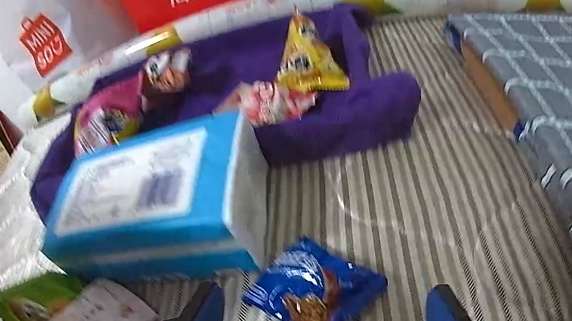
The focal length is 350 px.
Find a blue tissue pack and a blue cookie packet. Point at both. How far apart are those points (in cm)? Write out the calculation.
Blue tissue pack: at (160, 198), depth ≈ 17.3 cm
Blue cookie packet: at (318, 294), depth ≈ 17.1 cm
Difference across the image ≈ 9.8 cm
Depth difference = 17.3 - 17.1 = 0.2 cm
Straight-line distance = sqrt(difference across the image^2 + depth difference^2) = sqrt(9.8^2 + 0.2^2) = 9.8 cm
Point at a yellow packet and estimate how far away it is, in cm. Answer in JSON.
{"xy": [309, 58], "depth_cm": 28.2}
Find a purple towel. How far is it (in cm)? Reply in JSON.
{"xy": [334, 131], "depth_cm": 22.8}
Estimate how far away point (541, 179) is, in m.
0.201
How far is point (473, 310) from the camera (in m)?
0.163
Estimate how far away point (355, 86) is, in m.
0.231
